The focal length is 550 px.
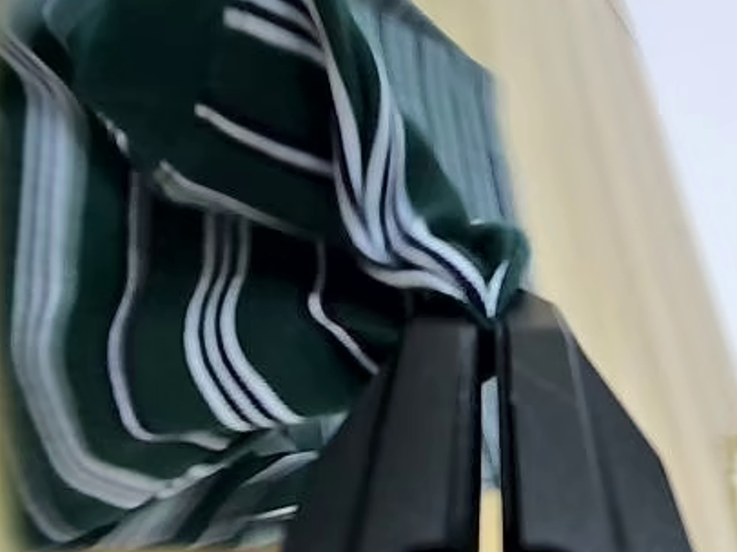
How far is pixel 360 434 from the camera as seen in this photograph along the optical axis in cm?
6.6

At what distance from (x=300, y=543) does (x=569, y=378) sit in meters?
0.036

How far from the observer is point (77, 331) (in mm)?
130

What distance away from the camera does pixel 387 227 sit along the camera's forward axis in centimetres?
9.0

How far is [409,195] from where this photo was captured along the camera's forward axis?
0.301ft

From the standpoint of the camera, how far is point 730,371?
0.644 metres

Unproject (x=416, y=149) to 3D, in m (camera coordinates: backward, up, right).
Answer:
(-0.094, 0.022, 0.008)

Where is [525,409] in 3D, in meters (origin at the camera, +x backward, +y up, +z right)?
(-0.064, -0.016, 0.019)

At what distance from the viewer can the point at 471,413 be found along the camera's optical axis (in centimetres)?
6.7

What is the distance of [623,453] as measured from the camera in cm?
6.0

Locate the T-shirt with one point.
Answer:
(302,138)

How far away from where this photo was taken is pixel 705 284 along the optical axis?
672 millimetres
